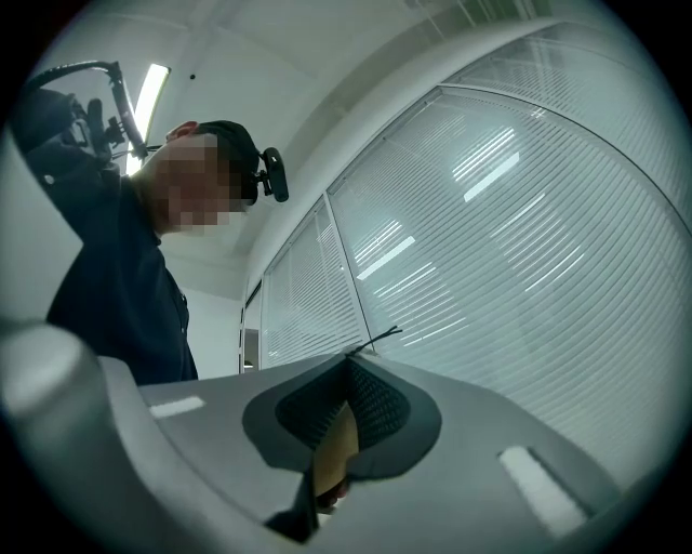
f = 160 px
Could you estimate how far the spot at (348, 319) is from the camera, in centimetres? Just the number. 63.7
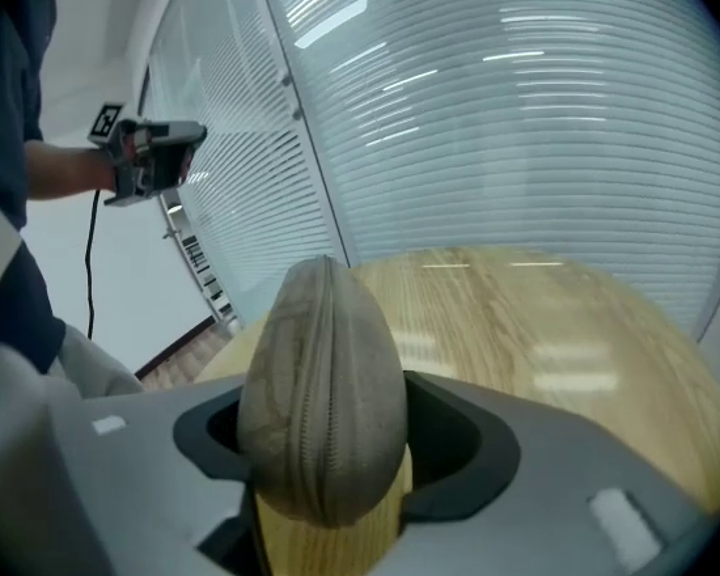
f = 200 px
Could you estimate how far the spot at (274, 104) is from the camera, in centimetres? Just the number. 36.7
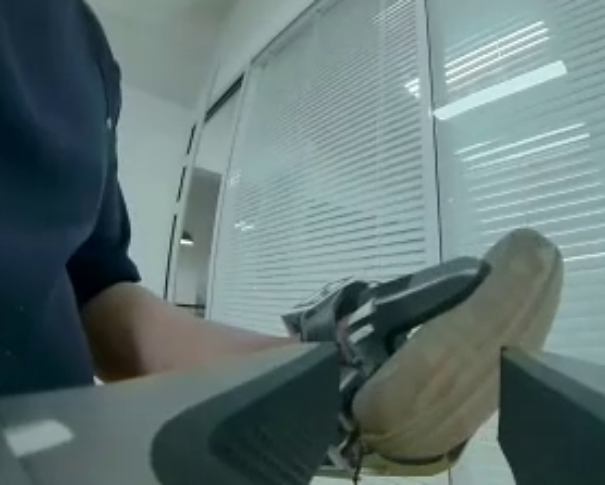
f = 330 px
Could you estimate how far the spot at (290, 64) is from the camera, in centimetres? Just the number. 138.6
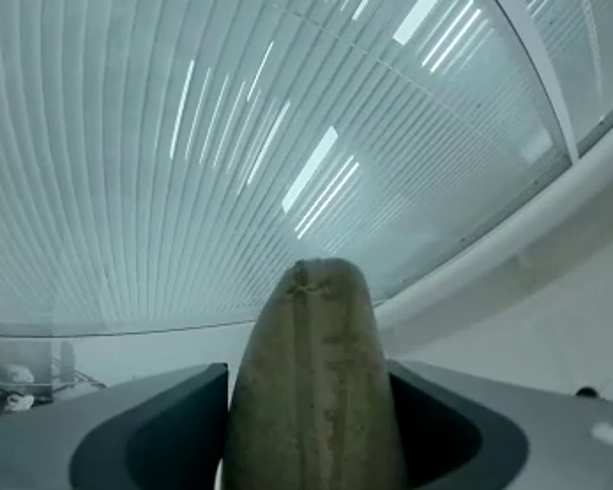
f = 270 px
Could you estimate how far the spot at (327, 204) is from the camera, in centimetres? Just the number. 50.3
